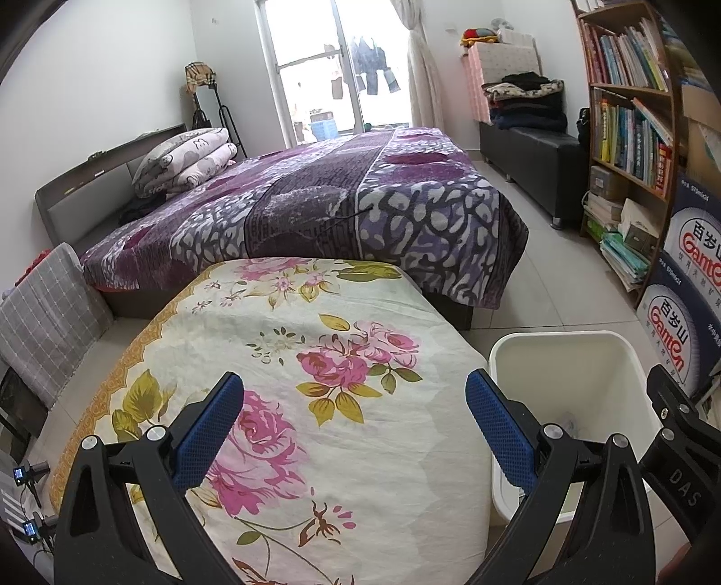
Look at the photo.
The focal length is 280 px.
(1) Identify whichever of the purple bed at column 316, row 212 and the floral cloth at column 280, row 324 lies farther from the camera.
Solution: the purple bed
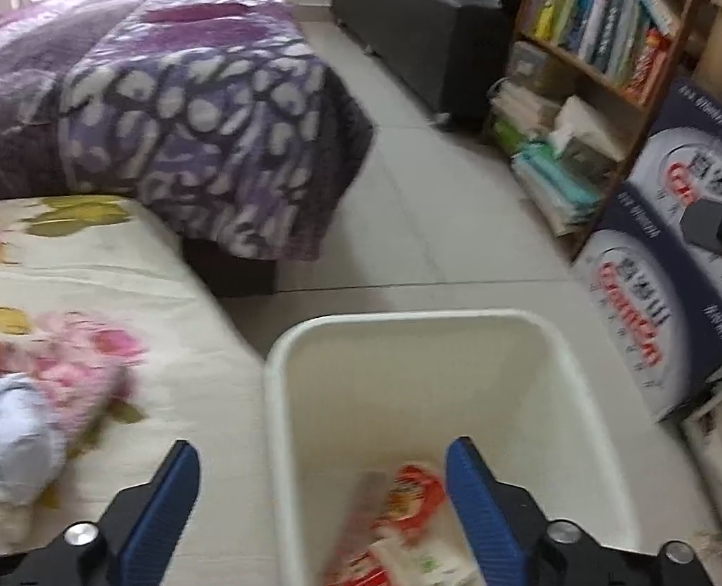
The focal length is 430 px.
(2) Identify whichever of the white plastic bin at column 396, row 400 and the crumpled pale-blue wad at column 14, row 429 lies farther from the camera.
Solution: the white plastic bin
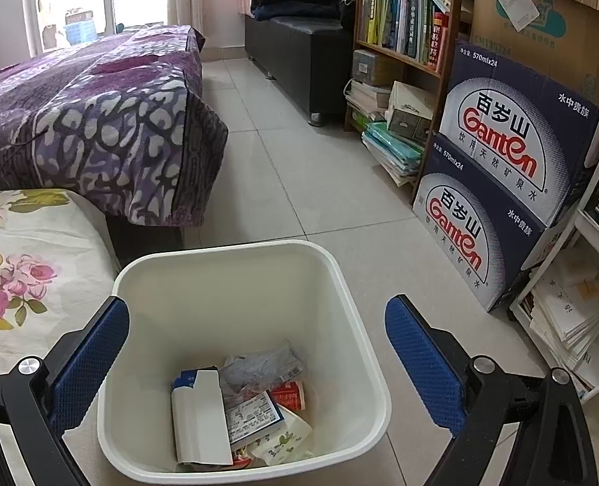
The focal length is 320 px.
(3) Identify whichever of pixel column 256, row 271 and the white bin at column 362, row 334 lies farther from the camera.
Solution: pixel column 256, row 271
